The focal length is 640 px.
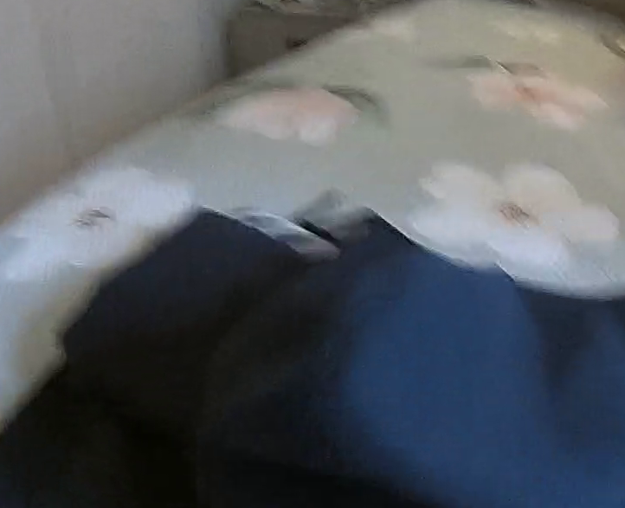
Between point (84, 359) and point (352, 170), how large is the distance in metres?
0.364

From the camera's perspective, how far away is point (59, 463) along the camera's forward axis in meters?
0.366

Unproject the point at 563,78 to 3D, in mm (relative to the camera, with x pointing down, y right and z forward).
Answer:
(-290, 376, 935)

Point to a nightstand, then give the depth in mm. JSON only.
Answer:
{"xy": [303, 3], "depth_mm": 1683}

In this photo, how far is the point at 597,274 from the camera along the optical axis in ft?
1.721

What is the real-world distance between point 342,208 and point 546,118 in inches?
14.00

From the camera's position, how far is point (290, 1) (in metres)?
1.708

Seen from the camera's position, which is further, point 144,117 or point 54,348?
point 144,117

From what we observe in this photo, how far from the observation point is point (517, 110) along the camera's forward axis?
819 millimetres

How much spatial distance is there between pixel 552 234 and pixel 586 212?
0.066 meters

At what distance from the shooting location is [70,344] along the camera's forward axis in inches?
16.60

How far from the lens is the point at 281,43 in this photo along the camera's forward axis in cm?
170.6

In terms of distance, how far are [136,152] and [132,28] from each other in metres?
0.901

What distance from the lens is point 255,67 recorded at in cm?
178.4

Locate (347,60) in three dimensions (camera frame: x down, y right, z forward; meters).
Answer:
(-0.308, 0.048, 0.987)

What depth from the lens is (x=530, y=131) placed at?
0.765m

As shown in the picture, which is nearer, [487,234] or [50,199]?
[487,234]

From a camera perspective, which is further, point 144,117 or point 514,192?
point 144,117
